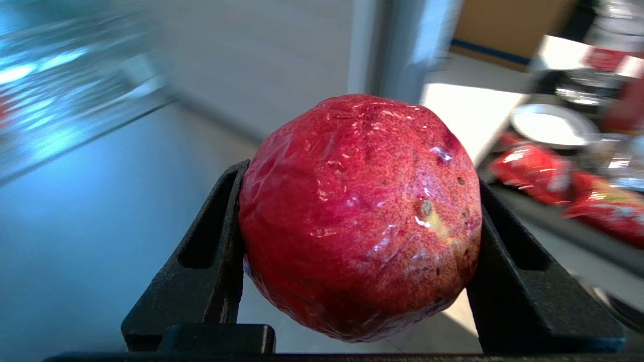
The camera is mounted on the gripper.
Question: Which is more close to camera, the point at x=537, y=223 or the point at x=456, y=127? Answer in JSON.
Answer: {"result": "point at x=537, y=223"}

Question: depth of the point at x=435, y=99
Report lengths in cm. Answer in JSON.
Answer: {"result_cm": 56.4}

Question: Measure how far the point at x=435, y=99 and the point at x=456, y=127 are from each other. Report lengths in cm. Answer in JSON.
Answer: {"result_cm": 7.3}

